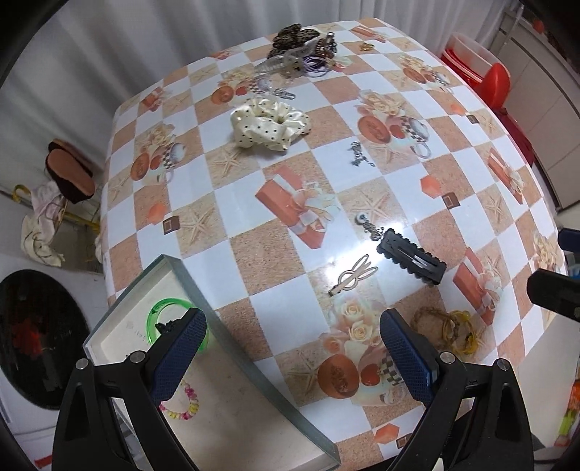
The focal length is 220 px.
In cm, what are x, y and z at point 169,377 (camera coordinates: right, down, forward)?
(-4.9, 5.2, 6.8)

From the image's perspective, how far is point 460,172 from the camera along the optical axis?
23.3 cm

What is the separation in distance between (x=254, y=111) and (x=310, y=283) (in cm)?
20.9

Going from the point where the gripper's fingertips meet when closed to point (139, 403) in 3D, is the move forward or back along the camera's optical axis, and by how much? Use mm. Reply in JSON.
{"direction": "back", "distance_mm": 88}

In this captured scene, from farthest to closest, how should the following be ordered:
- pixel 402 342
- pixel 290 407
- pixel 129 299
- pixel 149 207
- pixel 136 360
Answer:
pixel 149 207 > pixel 129 299 > pixel 290 407 > pixel 402 342 > pixel 136 360

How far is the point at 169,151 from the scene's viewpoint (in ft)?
0.916

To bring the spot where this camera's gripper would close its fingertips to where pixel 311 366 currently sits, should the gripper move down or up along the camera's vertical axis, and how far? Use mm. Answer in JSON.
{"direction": "down", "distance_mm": 86}

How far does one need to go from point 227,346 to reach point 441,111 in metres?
0.450

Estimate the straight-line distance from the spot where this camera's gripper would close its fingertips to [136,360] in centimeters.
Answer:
9.1

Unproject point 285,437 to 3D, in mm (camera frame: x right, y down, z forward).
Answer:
(-7, 211, 183)

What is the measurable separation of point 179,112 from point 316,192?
289mm

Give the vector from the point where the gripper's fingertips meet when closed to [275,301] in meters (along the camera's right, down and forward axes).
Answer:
(-0.017, 0.020, 0.092)

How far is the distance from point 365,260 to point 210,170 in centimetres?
21.8

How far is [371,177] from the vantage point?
24.2 centimetres

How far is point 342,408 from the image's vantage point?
0.191 m

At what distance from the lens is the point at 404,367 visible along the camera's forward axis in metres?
0.077

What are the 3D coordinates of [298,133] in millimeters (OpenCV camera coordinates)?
(7, -138, 246)

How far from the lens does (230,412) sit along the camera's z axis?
192mm

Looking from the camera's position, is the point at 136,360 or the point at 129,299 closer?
the point at 136,360

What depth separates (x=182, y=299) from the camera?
22.4 cm

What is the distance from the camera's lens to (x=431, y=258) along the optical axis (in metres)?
0.209

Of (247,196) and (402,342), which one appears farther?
(247,196)

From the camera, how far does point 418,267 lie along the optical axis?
0.695 feet

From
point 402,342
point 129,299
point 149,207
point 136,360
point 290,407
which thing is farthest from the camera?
point 149,207

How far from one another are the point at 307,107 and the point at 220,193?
17.4 cm

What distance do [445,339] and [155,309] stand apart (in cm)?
32.9

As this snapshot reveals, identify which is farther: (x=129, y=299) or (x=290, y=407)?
(x=129, y=299)
